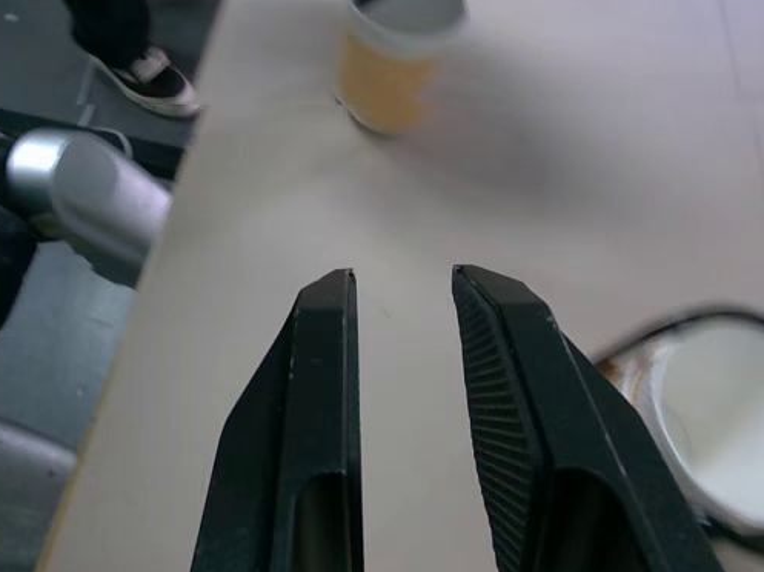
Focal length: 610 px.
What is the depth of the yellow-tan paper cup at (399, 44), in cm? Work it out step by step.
Physical span ≈ 5.0 cm
Edge pixels: (349, 24), (439, 60)
Apparent span = √((439 − 349)² + (60 − 24)²) = 97 px
Depth = focal length × physical span ÷ apparent span = 610 × 5.0 ÷ 97 = 31.4 cm
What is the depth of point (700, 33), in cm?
45.7
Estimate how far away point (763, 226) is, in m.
0.384
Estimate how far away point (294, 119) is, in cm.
38.5
